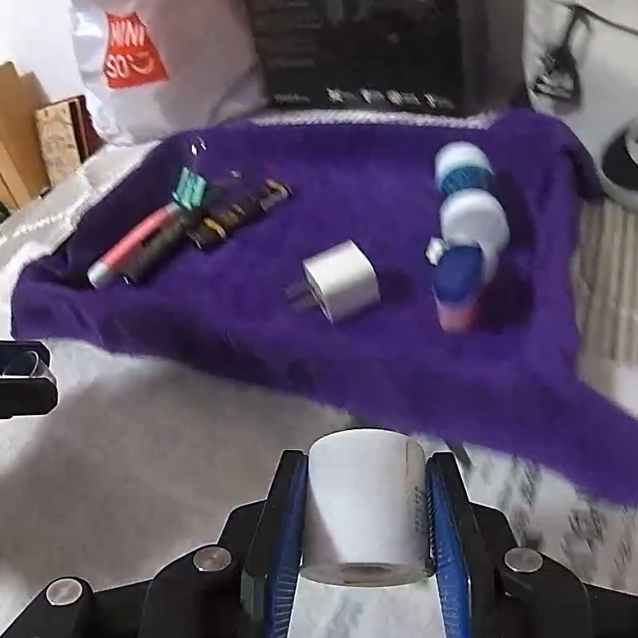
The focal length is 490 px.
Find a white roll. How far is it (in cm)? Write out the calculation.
Position in the image: (364, 509)
Edge pixels: (306, 508), (427, 508)
Apparent size = 427 - 306 = 121 px
Physical size ≈ 2.6 cm
Distance = focal length × physical size / apparent size = 490 × 2.6 / 121 = 10.5 cm
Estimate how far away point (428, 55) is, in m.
0.370
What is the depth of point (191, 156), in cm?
38.7
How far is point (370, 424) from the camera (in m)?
0.215
